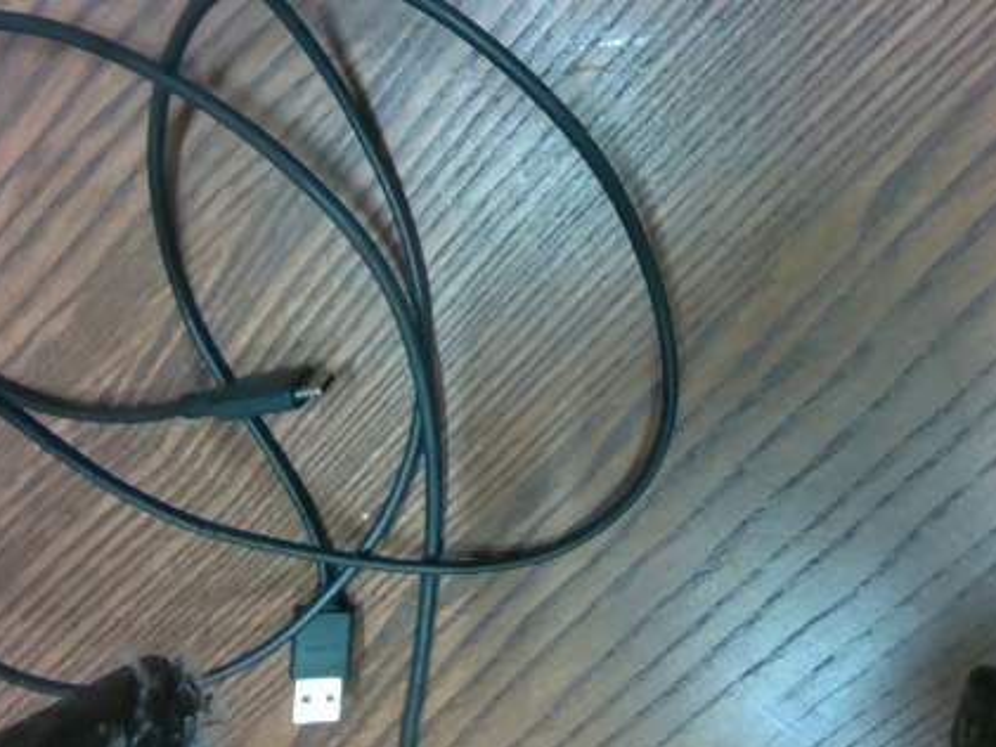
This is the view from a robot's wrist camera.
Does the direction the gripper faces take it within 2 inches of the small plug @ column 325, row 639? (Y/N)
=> N
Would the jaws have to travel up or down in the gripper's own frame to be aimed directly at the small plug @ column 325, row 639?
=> down
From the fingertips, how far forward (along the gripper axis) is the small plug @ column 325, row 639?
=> 3.4 inches
